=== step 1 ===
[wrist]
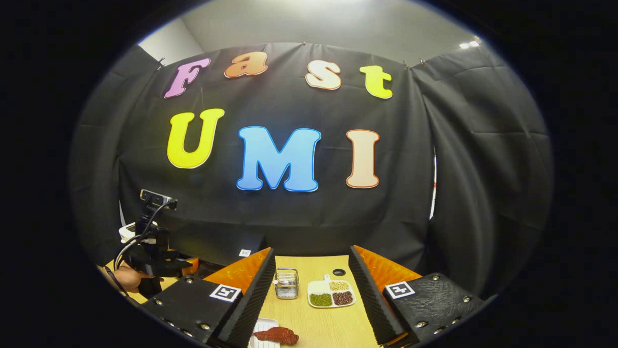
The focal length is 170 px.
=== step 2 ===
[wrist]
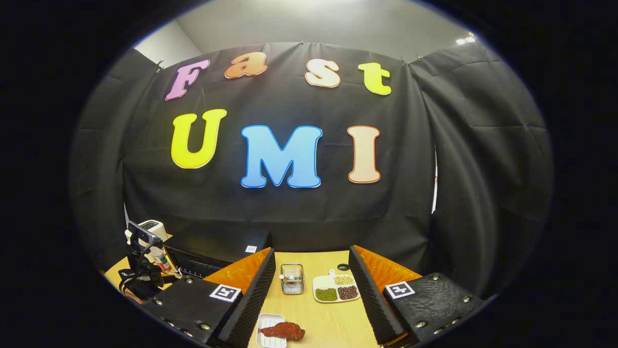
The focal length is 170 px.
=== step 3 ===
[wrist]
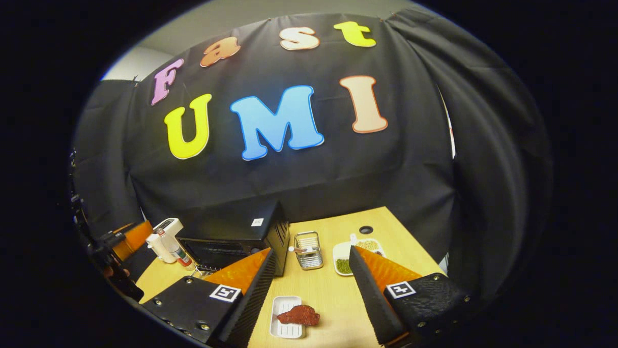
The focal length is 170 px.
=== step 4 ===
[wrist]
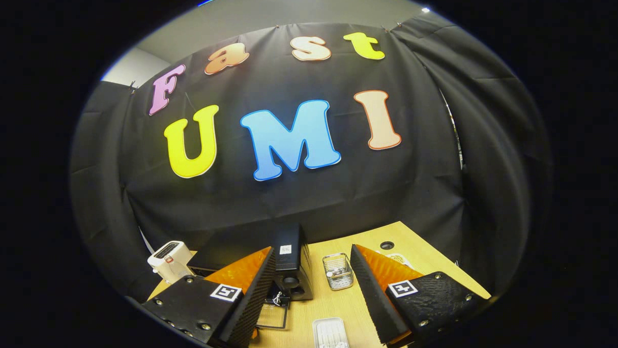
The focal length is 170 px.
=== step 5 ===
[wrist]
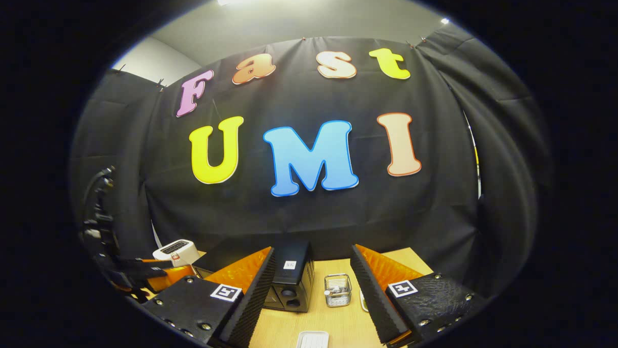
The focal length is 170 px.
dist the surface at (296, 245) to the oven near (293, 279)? ~7.0 inches
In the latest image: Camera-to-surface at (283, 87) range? ~23.1 inches
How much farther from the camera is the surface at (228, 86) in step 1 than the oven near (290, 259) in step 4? 10.8 inches
